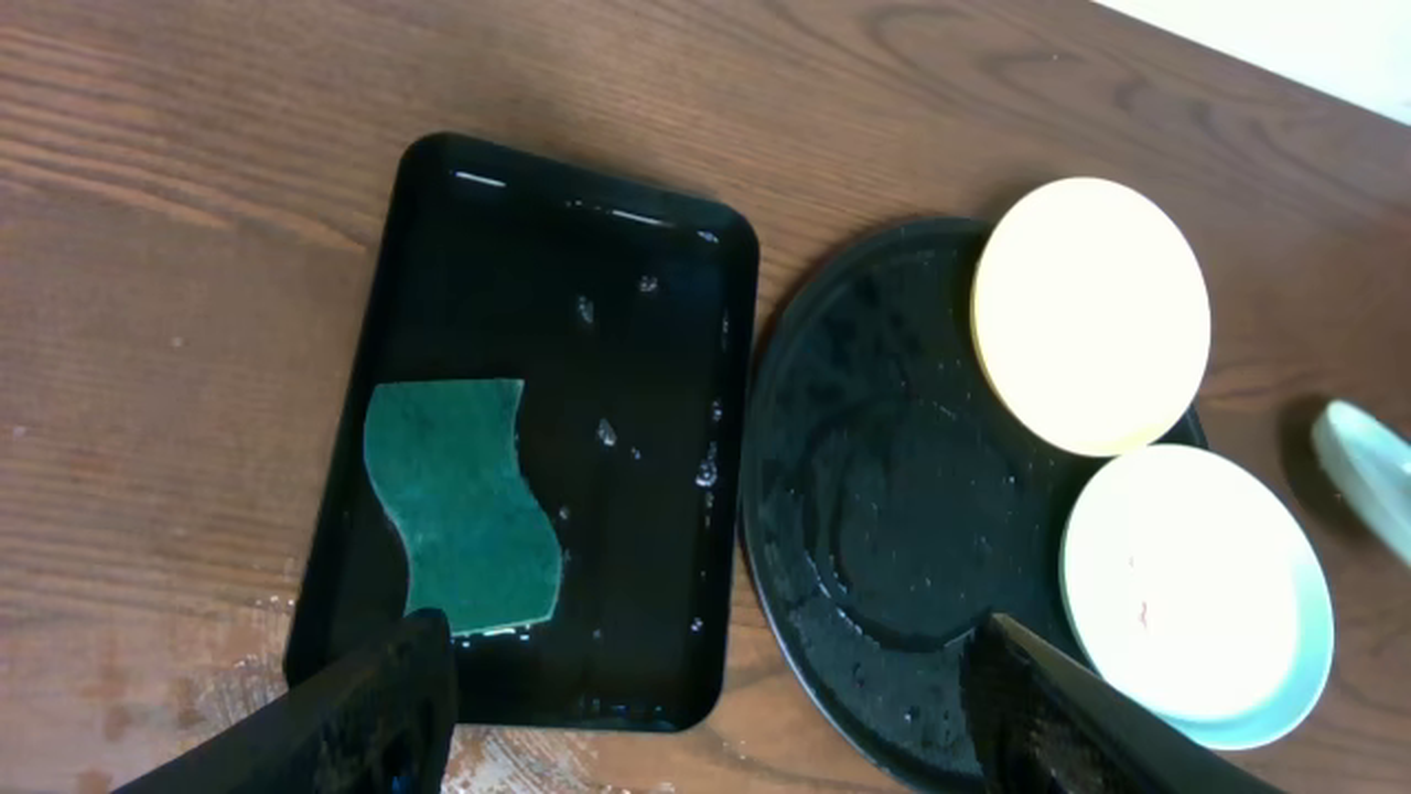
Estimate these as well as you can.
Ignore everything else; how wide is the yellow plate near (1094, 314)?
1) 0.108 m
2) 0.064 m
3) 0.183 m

3

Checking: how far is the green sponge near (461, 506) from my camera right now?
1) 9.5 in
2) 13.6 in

2

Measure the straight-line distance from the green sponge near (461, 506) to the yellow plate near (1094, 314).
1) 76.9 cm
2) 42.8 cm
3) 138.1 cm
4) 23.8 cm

2

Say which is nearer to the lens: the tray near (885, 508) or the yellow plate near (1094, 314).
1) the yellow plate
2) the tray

2

